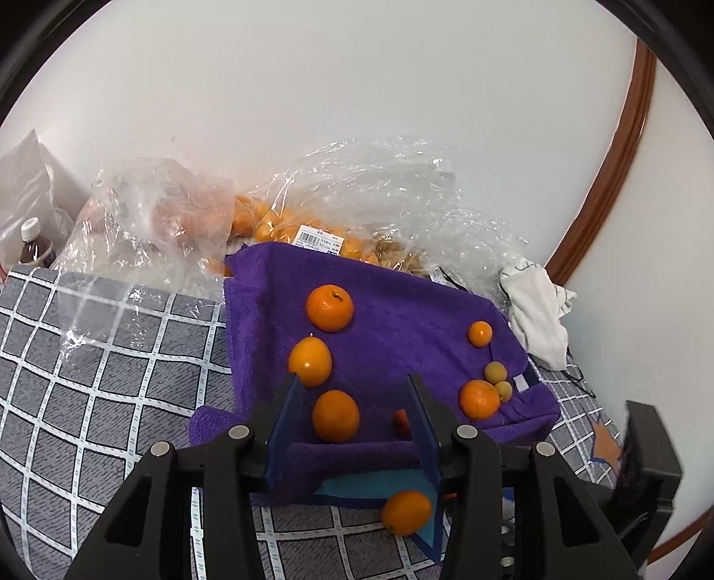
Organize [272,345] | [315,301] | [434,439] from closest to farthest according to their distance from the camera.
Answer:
[434,439], [272,345], [315,301]

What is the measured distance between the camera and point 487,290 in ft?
1.528

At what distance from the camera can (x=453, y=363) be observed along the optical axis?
28.7cm

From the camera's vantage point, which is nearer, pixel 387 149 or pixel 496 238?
pixel 387 149

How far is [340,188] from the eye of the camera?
0.349 meters

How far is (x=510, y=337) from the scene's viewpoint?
13.20 inches

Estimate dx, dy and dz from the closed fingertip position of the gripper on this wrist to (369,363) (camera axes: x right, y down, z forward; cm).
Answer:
(1.5, 1.4, 11.2)

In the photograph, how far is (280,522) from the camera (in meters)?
0.122

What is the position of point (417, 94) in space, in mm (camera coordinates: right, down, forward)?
(97, -320, 307)

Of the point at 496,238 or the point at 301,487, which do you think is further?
the point at 496,238

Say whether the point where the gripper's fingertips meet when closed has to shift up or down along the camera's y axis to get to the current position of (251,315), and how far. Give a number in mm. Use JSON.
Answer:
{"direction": "up", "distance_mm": 31}

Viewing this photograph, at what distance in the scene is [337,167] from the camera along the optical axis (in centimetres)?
33.3

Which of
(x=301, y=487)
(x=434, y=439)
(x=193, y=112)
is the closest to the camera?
(x=434, y=439)

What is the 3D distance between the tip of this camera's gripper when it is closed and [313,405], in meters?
0.072

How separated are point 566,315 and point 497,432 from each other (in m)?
0.604

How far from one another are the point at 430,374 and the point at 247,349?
0.587 feet

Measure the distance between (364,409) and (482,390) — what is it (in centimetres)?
11.5

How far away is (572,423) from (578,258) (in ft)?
1.582

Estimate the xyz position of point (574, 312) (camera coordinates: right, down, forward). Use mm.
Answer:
(590, 7, 552)

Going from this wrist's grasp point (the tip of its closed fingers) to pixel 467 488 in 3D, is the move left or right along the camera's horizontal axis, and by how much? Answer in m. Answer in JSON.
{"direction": "right", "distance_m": 0.029}

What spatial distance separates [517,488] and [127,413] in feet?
0.671

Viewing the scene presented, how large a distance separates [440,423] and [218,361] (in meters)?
0.164

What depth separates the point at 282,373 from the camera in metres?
0.196

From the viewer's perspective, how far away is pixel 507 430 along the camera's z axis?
0.195 m

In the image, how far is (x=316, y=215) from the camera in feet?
1.123

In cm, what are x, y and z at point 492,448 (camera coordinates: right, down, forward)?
(4.2, 4.1, 6.7)

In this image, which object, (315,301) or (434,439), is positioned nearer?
(434,439)
